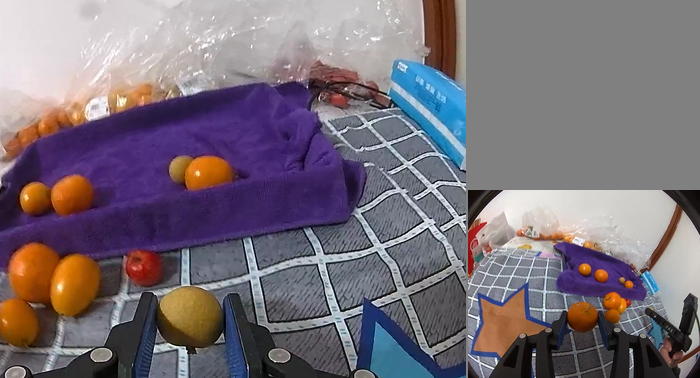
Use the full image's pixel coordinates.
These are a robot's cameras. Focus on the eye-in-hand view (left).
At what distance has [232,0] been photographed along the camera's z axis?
0.26 metres

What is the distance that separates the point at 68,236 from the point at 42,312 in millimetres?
59

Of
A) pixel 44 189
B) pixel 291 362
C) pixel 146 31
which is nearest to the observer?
pixel 291 362

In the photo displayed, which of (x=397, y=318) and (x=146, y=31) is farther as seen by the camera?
(x=146, y=31)

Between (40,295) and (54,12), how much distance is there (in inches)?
20.26

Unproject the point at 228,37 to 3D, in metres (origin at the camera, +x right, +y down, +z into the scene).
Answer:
(0.001, -0.200, 0.339)

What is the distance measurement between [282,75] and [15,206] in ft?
1.21

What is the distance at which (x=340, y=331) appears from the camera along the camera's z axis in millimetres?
127

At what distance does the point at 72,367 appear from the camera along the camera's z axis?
58mm

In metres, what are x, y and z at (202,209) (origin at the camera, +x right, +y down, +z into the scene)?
(-0.019, 0.013, 0.179)

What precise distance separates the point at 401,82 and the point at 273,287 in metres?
0.30

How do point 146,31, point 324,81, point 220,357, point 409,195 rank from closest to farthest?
point 220,357
point 409,195
point 324,81
point 146,31

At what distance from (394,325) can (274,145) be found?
0.19m

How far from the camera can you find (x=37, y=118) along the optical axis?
0.41m

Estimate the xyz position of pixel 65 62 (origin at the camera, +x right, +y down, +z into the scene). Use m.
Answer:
(-0.306, -0.259, 0.443)

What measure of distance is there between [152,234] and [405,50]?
48.2 cm

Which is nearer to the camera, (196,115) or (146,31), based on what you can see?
(196,115)

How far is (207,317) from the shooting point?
10.0 centimetres

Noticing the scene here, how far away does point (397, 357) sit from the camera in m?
0.11

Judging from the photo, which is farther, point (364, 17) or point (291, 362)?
point (364, 17)

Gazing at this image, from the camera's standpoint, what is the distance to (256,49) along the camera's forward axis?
34.3cm

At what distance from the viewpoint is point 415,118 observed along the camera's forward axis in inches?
10.92

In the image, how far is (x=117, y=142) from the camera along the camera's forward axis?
0.34 metres
